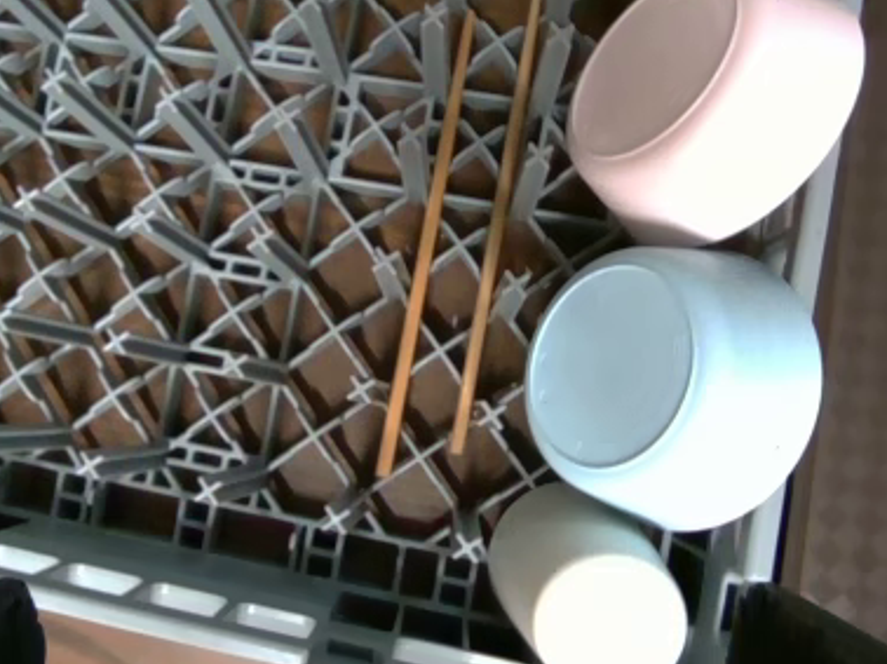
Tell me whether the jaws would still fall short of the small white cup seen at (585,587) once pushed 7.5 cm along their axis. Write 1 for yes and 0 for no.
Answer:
1
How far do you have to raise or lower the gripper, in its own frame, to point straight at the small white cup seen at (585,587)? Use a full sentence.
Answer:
The gripper's vertical error to the small white cup seen at (585,587), expressed in its own frame, is 12.8 cm down.
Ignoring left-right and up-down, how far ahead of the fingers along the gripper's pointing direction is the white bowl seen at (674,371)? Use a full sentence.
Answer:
The axial distance from the jaws to the white bowl seen at (674,371) is 17.2 cm.
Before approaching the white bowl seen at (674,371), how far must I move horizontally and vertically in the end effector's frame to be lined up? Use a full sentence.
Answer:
To line the gripper up with the white bowl seen at (674,371) in its own frame, it should move 10.8 cm to the right and 5.2 cm down.
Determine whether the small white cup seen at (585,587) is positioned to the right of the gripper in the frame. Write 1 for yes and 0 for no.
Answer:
1
